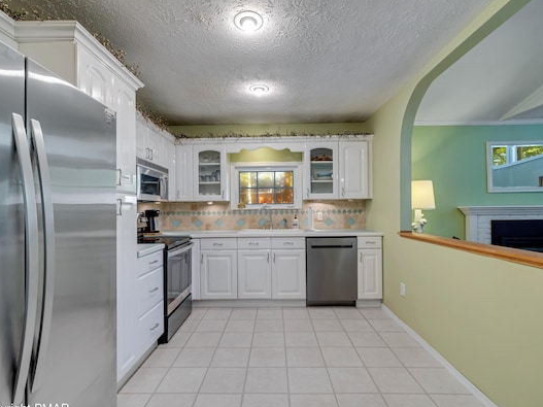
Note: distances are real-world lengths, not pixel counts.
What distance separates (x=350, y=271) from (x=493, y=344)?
1724 mm

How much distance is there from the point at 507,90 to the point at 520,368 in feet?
10.7

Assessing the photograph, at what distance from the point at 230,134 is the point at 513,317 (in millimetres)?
3368

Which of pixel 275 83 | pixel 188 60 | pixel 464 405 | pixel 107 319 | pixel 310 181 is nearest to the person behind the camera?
pixel 107 319

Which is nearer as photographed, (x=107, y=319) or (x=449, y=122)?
(x=107, y=319)

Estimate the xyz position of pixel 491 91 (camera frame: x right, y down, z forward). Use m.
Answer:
(2.63, -1.34, 3.32)

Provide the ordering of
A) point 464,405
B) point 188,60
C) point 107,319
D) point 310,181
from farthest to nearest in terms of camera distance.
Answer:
point 310,181, point 188,60, point 464,405, point 107,319

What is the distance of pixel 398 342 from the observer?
245cm

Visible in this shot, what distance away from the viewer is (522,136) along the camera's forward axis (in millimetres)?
3839

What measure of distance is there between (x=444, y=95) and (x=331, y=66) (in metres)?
1.89

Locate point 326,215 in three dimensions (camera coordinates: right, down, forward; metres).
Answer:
(0.79, 0.18, 3.97)

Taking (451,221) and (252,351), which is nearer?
(252,351)

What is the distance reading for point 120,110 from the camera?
6.03 feet

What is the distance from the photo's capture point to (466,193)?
12.5 feet

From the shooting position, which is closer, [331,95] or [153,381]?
[153,381]

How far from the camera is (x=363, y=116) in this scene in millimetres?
3713

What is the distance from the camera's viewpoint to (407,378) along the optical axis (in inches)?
75.8

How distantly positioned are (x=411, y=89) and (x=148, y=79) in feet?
8.14

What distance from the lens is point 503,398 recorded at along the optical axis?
156cm

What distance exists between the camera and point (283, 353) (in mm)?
2252

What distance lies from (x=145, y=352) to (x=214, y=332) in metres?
0.69

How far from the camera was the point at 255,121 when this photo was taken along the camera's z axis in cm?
380

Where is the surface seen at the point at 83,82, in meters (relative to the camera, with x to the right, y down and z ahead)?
(-1.03, -0.66, 1.48)
